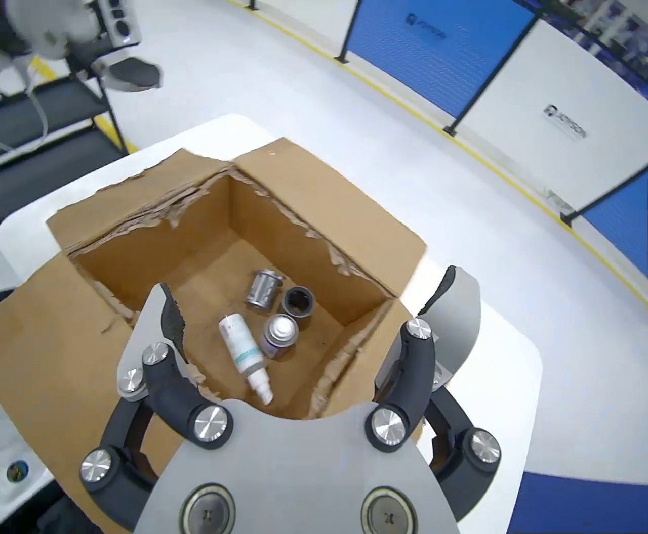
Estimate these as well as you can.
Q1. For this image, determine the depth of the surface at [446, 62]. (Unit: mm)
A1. About 2064 millimeters from the camera.

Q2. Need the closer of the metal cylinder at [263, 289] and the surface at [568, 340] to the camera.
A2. The metal cylinder at [263, 289] sits closer.

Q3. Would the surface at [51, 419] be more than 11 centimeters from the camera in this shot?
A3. yes

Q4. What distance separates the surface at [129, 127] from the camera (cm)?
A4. 147.5 centimeters from the camera.

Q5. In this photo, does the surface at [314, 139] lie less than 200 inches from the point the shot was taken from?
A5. yes

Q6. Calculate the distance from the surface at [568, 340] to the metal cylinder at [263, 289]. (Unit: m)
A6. Best guess: 2.161 meters.

